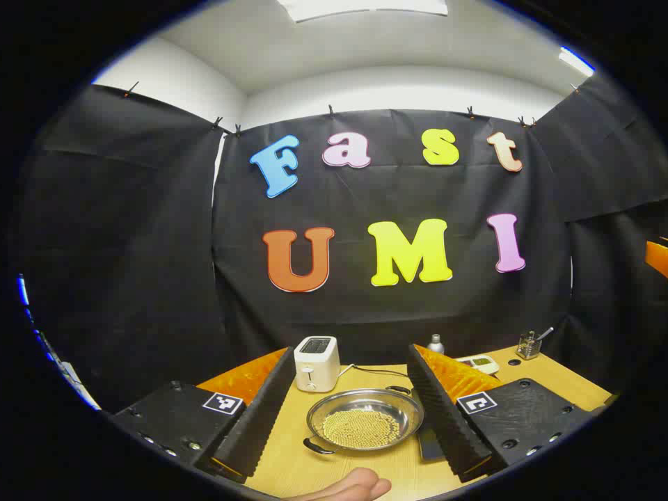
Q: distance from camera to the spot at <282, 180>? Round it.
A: Approximately 0.92 meters.
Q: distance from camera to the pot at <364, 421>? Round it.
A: Approximately 0.38 meters.
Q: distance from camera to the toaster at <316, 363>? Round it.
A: Approximately 0.53 meters.
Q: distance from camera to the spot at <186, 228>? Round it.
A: Approximately 0.81 meters.
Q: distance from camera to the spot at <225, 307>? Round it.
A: Approximately 0.88 meters.
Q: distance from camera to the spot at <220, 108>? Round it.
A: Approximately 0.99 meters.
